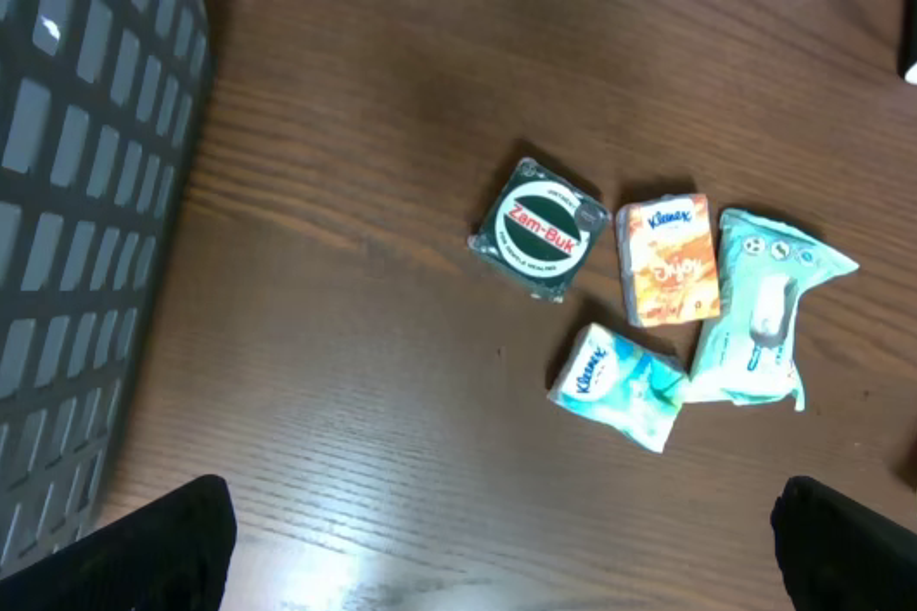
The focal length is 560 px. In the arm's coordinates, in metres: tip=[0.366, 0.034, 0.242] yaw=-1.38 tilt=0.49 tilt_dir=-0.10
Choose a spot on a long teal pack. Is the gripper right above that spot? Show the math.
Long teal pack: pixel (777, 262)
Going straight down, the gripper lands at: (434, 374)
Offset right in the picture ≈ 0.202 m
Offset up in the picture ≈ 0.069 m
Picture right, in the arm's axes = (cos(yaw), sin(yaw)) = (cos(-1.38), sin(-1.38)) = (0.190, -0.982)
Picture up, in the arm's axes = (-sin(yaw), cos(yaw)) = (0.982, 0.190)
Move = offset right · picture right + offset up · picture up = 0.202 · (0.190, -0.982) + 0.069 · (0.982, 0.190) = (0.106, -0.185) m
Target = tip + move = (0.366, 0.034) + (0.106, -0.185) = (0.472, -0.151) m
Length of the move = √(0.106² + (-0.185)²) = 0.213 m
Lined up (within 0.02 m)? 0.213 ≥ 0.02, so no
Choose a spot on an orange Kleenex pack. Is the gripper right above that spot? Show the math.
Orange Kleenex pack: pixel (665, 241)
Going straight down, the gripper lands at: (434, 374)
Offset right in the picture ≈ 0.133 m
Offset up in the picture ≈ 0.080 m
Picture right, in the arm's axes = (cos(yaw), sin(yaw)) = (cos(-1.38), sin(-1.38)) = (0.190, -0.982)
Picture up, in the arm's axes = (-sin(yaw), cos(yaw)) = (0.982, 0.190)
Move = offset right · picture right + offset up · picture up = 0.133 · (0.190, -0.982) + 0.080 · (0.982, 0.190) = (0.104, -0.115) m
Target = tip + move = (0.366, 0.034) + (0.104, -0.115) = (0.470, -0.081) m
Length of the move = √(0.104² + (-0.115)²) = 0.155 m
Lined up (within 0.02 m)? 0.155 ≥ 0.02, so no
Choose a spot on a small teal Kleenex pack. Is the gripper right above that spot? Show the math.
Small teal Kleenex pack: pixel (620, 386)
Going straight down, the gripper lands at: (434, 374)
Offset right in the picture ≈ 0.105 m
Offset up in the picture ≈ -0.004 m
Picture right, in the arm's axes = (cos(yaw), sin(yaw)) = (cos(-1.38), sin(-1.38)) = (0.190, -0.982)
Picture up, in the arm's axes = (-sin(yaw), cos(yaw)) = (0.982, 0.190)
Move = offset right · picture right + offset up · picture up = 0.105 · (0.190, -0.982) + (-0.004) · (0.982, 0.190) = (0.016, -0.104) m
Target = tip + move = (0.366, 0.034) + (0.016, -0.104) = (0.382, -0.070) m
Length of the move = √(0.016² + (-0.104)²) = 0.105 m
Lined up (within 0.02 m)? 0.105 ≥ 0.02, so no
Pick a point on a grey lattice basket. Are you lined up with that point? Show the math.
Grey lattice basket: pixel (73, 75)
Going straight down, the gripper lands at: (434, 374)
Offset right in the picture ≈ -0.120 m
Offset up in the picture ≈ 0.110 m
Picture right, in the arm's axes = (cos(yaw), sin(yaw)) = (cos(-1.38), sin(-1.38)) = (0.190, -0.982)
Picture up, in the arm's axes = (-sin(yaw), cos(yaw)) = (0.982, 0.190)
Move = offset right · picture right + offset up · picture up = -0.120 · (0.190, -0.982) + 0.110 · (0.982, 0.190) = (0.085, 0.139) m
Target = tip + move = (0.366, 0.034) + (0.085, 0.139) = (0.451, 0.173) m
Length of the move = √(0.085² + 0.139²) = 0.163 m
Lined up (within 0.02 m)? 0.163 ≥ 0.02, so no
